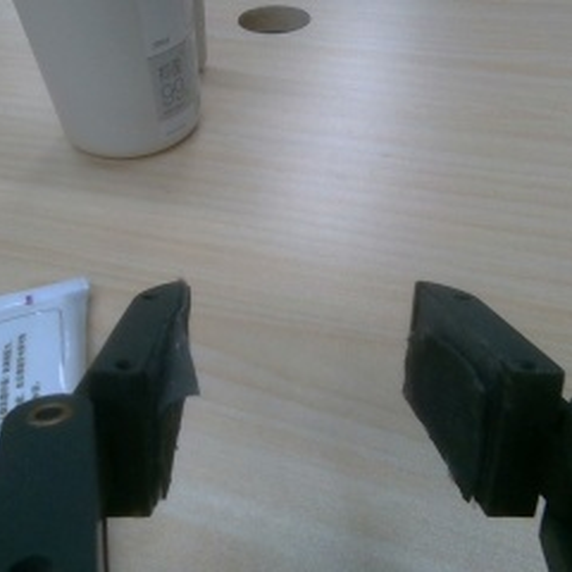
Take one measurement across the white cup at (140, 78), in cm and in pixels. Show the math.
Physical span ≈ 6.5 cm
Opposite edges: (44, 78), (196, 78)
Apparent span = 196 - 44 = 152 px
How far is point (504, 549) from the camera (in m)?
0.128
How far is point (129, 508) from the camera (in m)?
0.073
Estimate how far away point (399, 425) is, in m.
0.152
